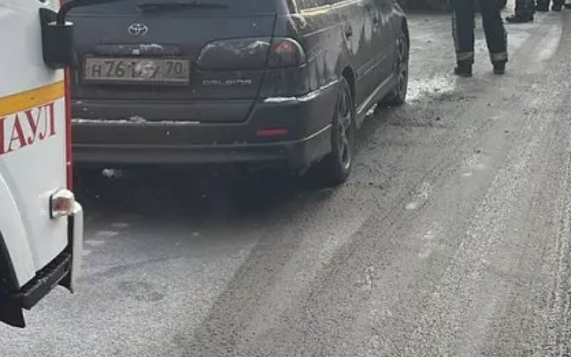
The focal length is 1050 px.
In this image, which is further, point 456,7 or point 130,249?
point 456,7

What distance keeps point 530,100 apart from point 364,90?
2.30m

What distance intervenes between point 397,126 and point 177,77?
292cm

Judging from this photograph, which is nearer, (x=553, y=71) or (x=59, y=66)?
(x=59, y=66)

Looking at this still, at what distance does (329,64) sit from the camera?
6286mm

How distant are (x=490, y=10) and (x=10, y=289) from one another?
7.77 m

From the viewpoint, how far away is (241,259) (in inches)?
209

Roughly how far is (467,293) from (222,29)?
208 cm

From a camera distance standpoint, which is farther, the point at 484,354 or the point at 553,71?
the point at 553,71

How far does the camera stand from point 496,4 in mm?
10191

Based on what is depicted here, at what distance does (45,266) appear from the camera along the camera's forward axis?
355cm

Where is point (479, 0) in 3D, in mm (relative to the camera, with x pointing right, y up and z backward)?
(1956, 1794, -10329)

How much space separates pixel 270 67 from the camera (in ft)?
18.8

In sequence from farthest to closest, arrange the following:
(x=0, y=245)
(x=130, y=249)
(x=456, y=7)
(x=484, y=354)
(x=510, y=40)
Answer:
1. (x=510, y=40)
2. (x=456, y=7)
3. (x=130, y=249)
4. (x=484, y=354)
5. (x=0, y=245)

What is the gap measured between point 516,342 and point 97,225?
8.80ft

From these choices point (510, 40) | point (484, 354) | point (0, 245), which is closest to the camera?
point (0, 245)

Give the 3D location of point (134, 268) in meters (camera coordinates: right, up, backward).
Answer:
(-0.72, -0.43, -5.23)

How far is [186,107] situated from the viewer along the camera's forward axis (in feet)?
19.0

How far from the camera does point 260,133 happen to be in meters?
5.75

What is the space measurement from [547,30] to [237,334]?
10.2 metres

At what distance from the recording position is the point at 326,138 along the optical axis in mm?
6179

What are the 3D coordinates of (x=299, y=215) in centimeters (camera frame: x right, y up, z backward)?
(8, -21, -605)

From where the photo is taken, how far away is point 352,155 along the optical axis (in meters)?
6.92
